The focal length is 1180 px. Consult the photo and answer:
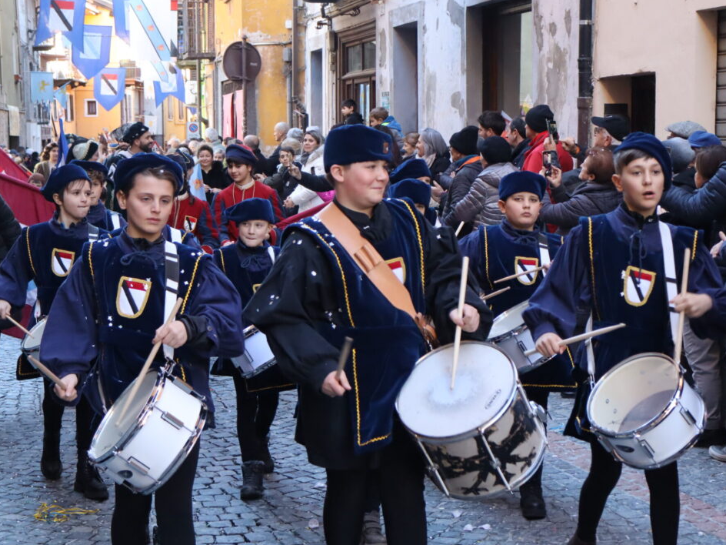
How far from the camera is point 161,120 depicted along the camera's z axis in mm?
64245

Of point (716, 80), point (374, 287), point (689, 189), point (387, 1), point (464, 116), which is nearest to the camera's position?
point (374, 287)

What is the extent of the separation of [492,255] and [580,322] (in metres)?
1.79

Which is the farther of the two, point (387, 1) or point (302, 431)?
point (387, 1)

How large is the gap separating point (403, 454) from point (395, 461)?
0.04 metres

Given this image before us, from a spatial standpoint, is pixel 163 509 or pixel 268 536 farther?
pixel 268 536

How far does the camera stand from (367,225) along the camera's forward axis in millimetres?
4215

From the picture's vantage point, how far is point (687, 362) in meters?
7.44

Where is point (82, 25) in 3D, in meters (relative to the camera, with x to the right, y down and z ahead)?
(-5.30, -4.66, 22.33)

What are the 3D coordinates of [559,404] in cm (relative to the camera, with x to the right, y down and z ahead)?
(140, 94, 843)

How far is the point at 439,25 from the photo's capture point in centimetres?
1691

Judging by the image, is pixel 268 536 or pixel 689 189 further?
pixel 689 189

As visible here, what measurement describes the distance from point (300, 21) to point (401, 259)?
73.4 ft

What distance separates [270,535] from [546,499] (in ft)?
4.91

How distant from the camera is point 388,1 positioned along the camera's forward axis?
19356 mm

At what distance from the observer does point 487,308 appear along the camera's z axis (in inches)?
165

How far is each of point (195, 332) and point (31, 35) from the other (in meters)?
47.1

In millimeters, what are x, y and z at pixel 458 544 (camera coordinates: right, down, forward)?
(443, 1257, 5470)

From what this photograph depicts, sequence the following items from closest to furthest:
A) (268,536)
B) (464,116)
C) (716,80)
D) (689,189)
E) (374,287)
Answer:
(374,287) < (268,536) < (689,189) < (716,80) < (464,116)

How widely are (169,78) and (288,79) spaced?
430 centimetres

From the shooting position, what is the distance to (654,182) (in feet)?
15.1

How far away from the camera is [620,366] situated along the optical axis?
4.35 meters

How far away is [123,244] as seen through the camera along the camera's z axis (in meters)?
4.63
